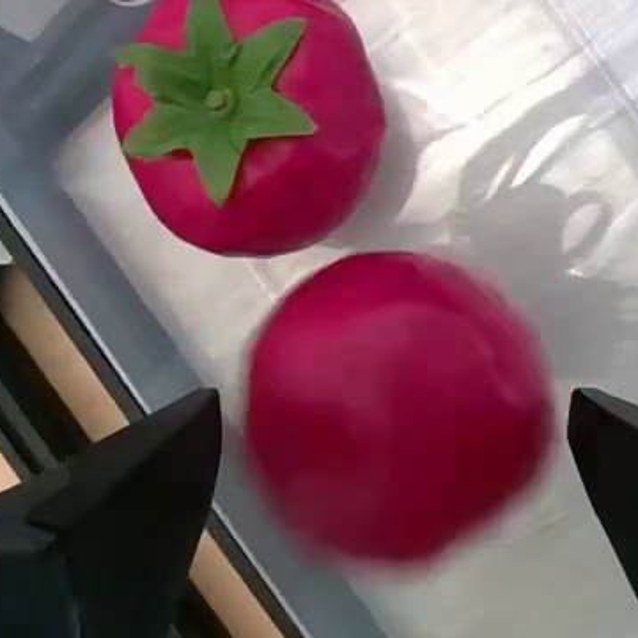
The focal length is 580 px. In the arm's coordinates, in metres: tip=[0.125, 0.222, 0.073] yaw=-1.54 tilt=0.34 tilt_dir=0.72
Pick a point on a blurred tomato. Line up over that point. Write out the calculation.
Blurred tomato: pixel (394, 406)
Where the gripper would land: (406, 411)
Offset right in the picture ≈ -0.003 m
Offset up in the picture ≈ 0.001 m
Picture right, in the arm's axes = (cos(yaw), sin(yaw)) = (cos(-1.54), sin(-1.54)) = (0.031, -1.000)
Picture up, in the arm's axes = (-sin(yaw), cos(yaw)) = (1.000, 0.031)
Move = offset right × picture right + offset up × picture up = -0.003 × (0.031, -1.000) + 0.001 × (1.000, 0.031) = (0.001, 0.003) m
Target = tip + move = (0.125, 0.222) + (0.001, 0.003) = (0.126, 0.225) m
Distance to move = √(0.001² + 0.003²) = 0.003 m
Lined up to begin with (within 0.02 m)? 0.003 < 0.02, so yes
